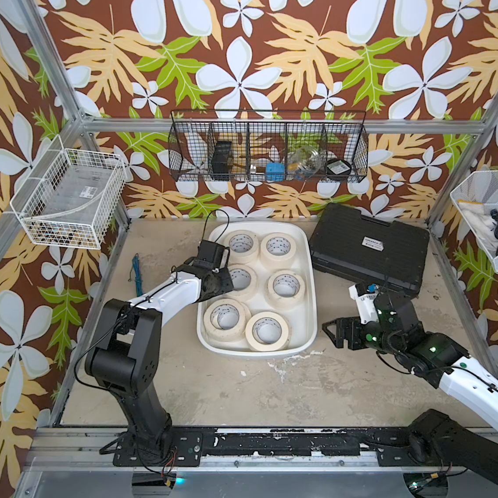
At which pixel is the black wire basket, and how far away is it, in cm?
(216, 152), 101.5 cm
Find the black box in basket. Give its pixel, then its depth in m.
(221, 152), 1.018 m
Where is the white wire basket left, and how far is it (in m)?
(67, 194), 0.805 m
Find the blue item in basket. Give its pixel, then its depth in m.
(275, 171), 0.969 m
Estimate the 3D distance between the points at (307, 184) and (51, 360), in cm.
93.9
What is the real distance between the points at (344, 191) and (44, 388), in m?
1.083
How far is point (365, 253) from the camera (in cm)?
105.3
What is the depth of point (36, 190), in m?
0.731
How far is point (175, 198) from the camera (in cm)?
120.9
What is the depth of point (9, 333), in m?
0.697
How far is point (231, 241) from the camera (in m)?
1.083
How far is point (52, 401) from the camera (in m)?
0.852
